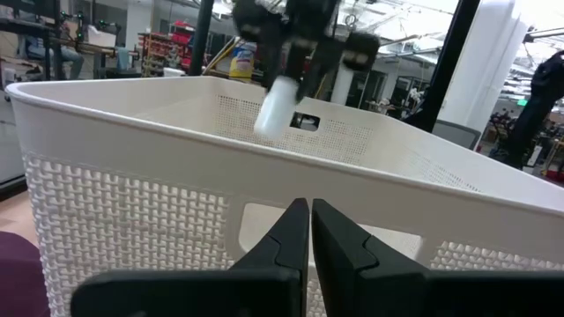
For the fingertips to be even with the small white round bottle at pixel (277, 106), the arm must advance 24.8 centimeters.
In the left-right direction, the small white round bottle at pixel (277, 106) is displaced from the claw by 2.0 centimeters to the left.
